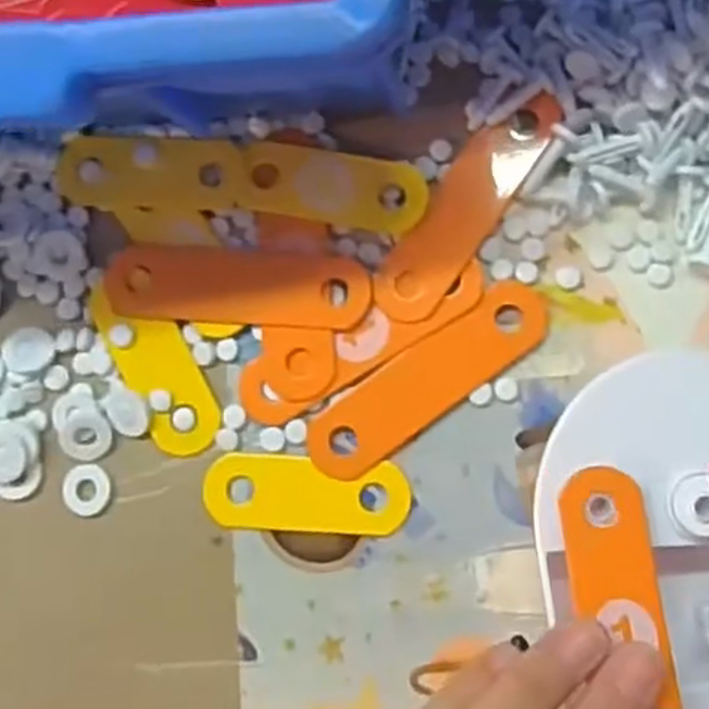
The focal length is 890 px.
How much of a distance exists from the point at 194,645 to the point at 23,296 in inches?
4.95

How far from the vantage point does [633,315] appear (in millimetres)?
271

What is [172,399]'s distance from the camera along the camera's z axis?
0.970 ft

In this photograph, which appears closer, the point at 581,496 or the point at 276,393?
the point at 581,496

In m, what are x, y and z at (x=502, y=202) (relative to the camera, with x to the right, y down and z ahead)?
(0.048, -0.049, 0.277)

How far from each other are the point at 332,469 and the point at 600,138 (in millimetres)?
133

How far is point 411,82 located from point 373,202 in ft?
0.14

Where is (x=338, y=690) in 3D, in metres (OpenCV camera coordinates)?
(-0.003, 0.102, 0.288)

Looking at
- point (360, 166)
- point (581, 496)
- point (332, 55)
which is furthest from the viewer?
point (360, 166)

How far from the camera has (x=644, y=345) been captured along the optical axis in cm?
27.0

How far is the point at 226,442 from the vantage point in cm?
29.3

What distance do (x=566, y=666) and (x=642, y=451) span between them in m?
0.06

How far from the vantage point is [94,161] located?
0.991 feet

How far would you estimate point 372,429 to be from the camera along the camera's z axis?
11.19 inches

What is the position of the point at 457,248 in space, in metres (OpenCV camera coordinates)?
(0.033, -0.034, 0.278)

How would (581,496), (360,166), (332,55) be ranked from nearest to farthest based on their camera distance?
(332,55) → (581,496) → (360,166)

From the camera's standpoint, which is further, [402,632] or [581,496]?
[402,632]

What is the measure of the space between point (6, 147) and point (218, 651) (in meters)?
0.17

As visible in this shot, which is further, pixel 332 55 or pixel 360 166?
pixel 360 166

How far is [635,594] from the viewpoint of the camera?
23.1 cm

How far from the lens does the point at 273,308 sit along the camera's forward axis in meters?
0.29

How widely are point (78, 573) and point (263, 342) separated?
95mm

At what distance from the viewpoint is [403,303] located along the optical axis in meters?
0.28
